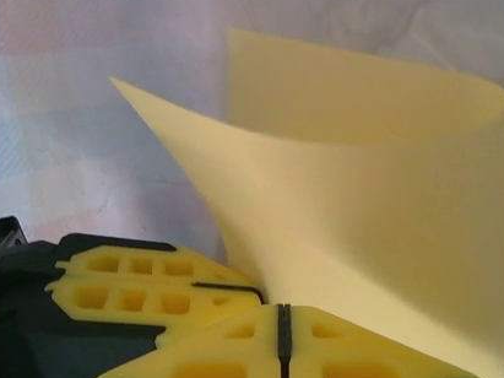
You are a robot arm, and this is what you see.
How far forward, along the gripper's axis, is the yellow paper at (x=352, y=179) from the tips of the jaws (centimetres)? 3.1 cm
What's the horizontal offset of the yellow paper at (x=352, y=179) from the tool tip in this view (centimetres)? right: 1.6 cm
